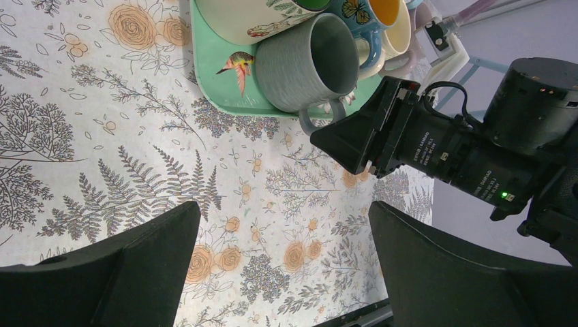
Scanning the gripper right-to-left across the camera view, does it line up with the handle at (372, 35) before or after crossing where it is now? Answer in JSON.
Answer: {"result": "before"}
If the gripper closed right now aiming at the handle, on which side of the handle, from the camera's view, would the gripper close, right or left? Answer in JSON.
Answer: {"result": "left"}
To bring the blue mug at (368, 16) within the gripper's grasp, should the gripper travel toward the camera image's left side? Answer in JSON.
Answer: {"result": "no"}
